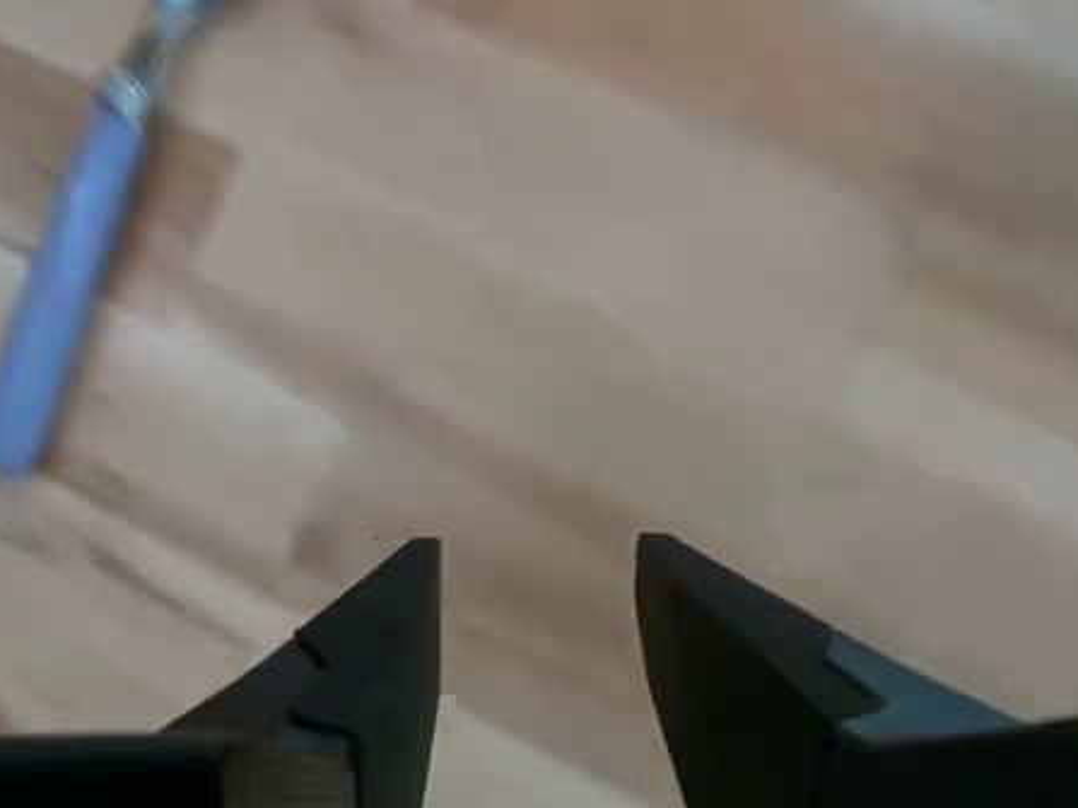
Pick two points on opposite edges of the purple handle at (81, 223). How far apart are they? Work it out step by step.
Real span: about 1.8 cm
Edge pixels: (51, 211), (120, 240)
Span in pixels = sqrt((120 - 51)^2 + (240 - 211)^2) = 75 px
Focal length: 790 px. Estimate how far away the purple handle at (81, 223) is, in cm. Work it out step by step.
Distance = focal length * real span / span in pixels = 790 * 1.8 / 75 = 19.0 cm
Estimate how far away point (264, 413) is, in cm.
17.9
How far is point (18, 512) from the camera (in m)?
0.188
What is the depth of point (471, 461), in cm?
17.1
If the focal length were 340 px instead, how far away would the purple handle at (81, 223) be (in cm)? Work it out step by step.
Distance = focal length * real span / span in pixels = 340 * 1.8 / 75 = 8.2 cm
